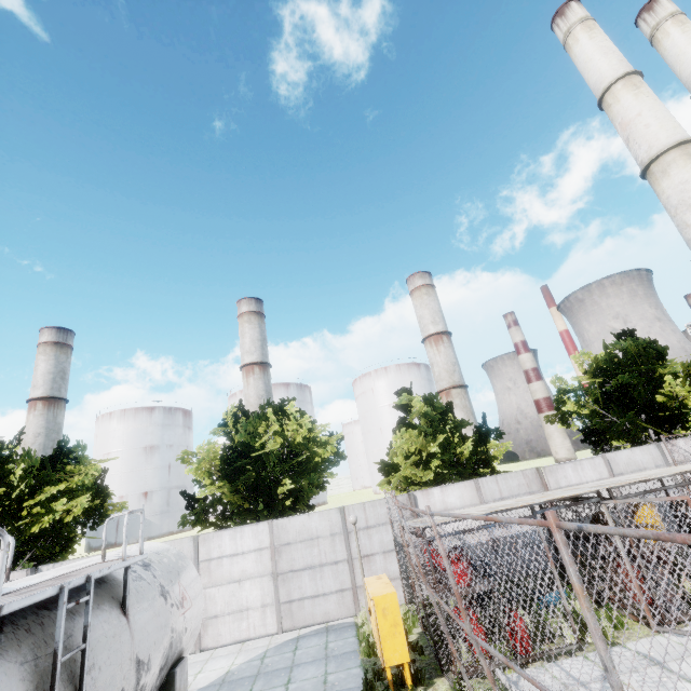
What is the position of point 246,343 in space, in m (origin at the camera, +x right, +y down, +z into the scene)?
(-18.75, -0.31, 65.56)

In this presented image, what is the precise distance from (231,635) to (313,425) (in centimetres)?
940

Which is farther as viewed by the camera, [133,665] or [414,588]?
[414,588]

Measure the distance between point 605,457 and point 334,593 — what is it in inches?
501

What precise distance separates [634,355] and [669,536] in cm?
2265

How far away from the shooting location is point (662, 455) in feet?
50.6

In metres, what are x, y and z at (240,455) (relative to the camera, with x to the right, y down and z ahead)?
(-5.47, 5.70, 17.97)

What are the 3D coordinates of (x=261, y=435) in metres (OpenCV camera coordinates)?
(-4.49, 4.84, 18.55)

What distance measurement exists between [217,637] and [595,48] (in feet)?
125

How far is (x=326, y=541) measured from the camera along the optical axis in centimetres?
1359

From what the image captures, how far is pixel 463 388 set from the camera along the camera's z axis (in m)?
63.1

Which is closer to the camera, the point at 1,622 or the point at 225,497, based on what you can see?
the point at 1,622

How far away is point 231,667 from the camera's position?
10648 millimetres

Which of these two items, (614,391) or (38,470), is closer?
(38,470)

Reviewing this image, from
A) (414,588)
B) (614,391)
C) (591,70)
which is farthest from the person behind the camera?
(591,70)

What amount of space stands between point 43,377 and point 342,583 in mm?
73845

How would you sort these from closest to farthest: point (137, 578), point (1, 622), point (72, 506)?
point (1, 622), point (137, 578), point (72, 506)

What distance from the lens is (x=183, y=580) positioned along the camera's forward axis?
8117mm

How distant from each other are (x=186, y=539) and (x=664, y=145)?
31.1 metres

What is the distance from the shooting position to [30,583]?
5.31 metres

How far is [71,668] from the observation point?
14.8ft

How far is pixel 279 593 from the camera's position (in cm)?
1294

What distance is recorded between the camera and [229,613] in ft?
41.7
